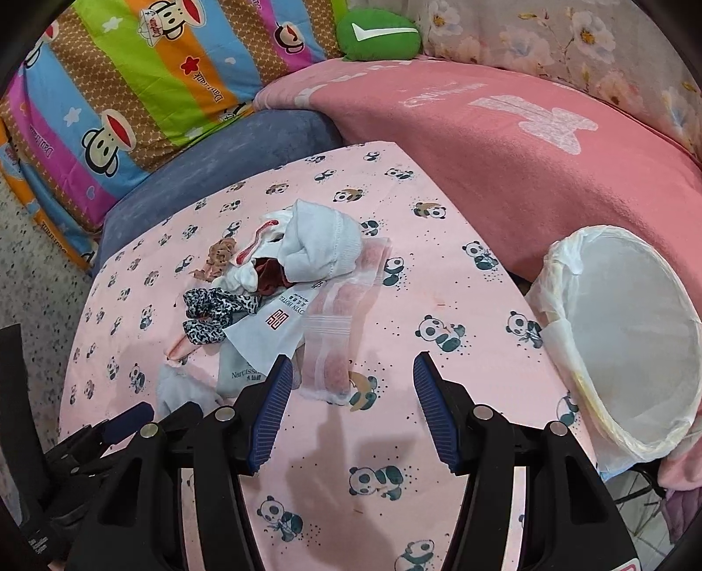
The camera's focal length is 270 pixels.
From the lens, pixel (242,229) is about 31 centimetres away.
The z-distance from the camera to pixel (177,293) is 28 centimetres.
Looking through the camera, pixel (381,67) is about 63 centimetres away.
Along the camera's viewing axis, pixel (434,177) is 44 centimetres out.
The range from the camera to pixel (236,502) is 4 centimetres.
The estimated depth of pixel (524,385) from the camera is 15 centimetres.
